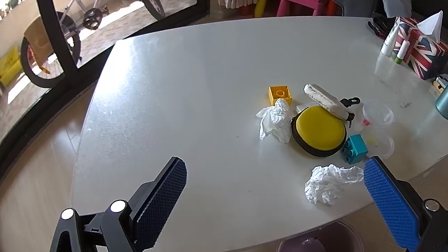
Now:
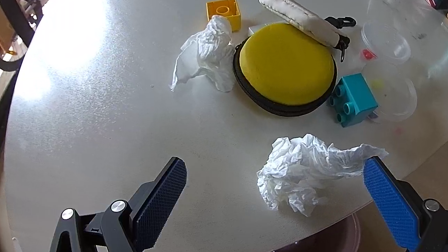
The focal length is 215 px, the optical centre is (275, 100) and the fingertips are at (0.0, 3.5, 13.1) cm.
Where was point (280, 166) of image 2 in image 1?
[319, 176]
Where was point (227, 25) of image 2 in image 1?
[286, 105]
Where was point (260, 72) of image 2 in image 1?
[307, 132]
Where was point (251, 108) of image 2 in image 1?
[300, 153]
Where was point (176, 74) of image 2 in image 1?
[262, 132]
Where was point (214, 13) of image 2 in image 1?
[276, 95]
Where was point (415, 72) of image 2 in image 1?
[397, 132]
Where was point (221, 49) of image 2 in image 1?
[285, 119]
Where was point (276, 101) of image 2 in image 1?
[315, 148]
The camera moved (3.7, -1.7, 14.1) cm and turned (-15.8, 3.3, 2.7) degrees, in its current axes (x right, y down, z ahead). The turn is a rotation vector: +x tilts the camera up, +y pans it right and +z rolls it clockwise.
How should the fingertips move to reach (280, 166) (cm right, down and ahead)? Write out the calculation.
Same point in image 1: (319, 176)
Lens distortion: too large to triangulate
Depth ~ 11.9 cm
Right of the camera = (x - centre x) * depth / focal length = (280 - 275) * 11.9 / 215 = 0.3 cm
Down from the camera = (y - centre y) * depth / focal length = (166 - 100) * 11.9 / 215 = 3.7 cm
Offset = (right, down, depth) - fingertips = (0.3, 3.7, 11.9) - (0.0, 3.5, 13.1) = (0.3, 0.2, -1.2) cm
Would the fingertips close on that exact spot? yes
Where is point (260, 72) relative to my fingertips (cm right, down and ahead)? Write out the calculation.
Same point in image 1: (307, 132)
Lens distortion: small
Corrected for the turn = (307, 132) rotated by (15.8, -3.3, -2.7) degrees = (294, 71)
Disparity in x = 294 - 260 = 34 px
Pixels from centre = 294 - 275 = 19 px
Depth = (focal length * move right - pixels from centre * move ahead) / disparity = (215 * 3.7 - 19 * 14.1) / 34 = (795.5 - 267.9) / 34 = 527.6 / 34 = 15.5 cm
Right of the camera = (x - centre x) * depth / focal length = (260 - 275) * 15.5 / 215 = -1.1 cm
Down from the camera = (y - centre y) * depth / focal length = (72 - 100) * 15.5 / 215 = -2.0 cm
Offset = (right, down, depth) - fingertips = (-1.1, -2.0, 15.5) - (0.0, 3.5, 13.1) = (-1.1, -5.5, 2.4) cm
Would the fingertips close on that exact spot? no
